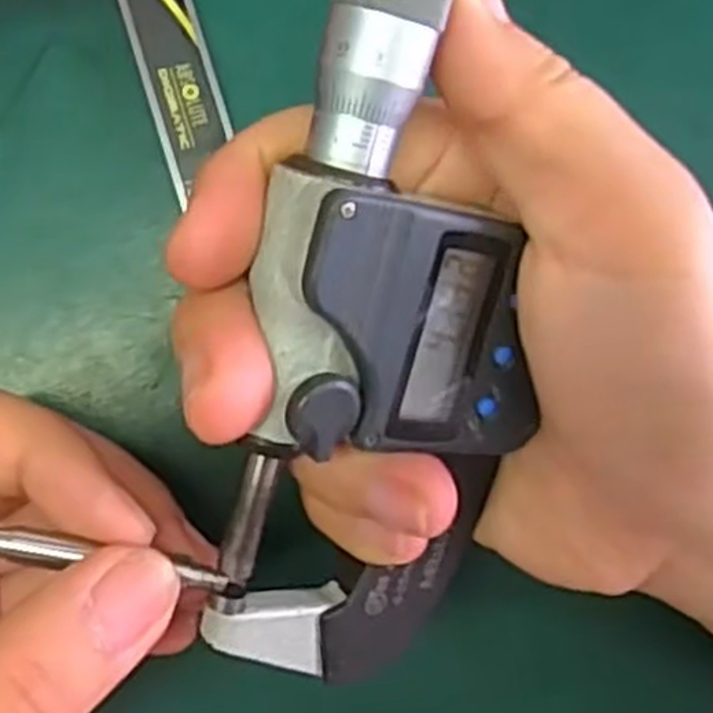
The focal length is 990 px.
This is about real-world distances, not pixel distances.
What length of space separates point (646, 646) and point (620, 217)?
0.427 feet

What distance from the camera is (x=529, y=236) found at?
0.160 m

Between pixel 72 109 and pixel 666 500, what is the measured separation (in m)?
0.153

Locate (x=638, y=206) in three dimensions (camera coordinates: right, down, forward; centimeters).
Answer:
(4.3, -2.3, 15.1)

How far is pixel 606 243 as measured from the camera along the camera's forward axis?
0.505 feet

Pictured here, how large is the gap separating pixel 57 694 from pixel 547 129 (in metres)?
0.114

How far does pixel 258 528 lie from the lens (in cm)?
17.2

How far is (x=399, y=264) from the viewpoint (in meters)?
0.153

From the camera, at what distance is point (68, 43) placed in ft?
0.739

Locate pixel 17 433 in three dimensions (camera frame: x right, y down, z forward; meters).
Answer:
(-0.057, 0.013, 0.167)

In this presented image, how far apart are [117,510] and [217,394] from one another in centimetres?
3.2

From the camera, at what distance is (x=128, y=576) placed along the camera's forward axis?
0.162m

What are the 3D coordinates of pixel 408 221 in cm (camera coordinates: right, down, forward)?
(0.8, -2.1, 15.1)

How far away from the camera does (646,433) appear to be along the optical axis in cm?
16.0

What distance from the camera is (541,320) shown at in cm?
16.2

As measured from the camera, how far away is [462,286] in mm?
165

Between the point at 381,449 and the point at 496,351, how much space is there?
26mm
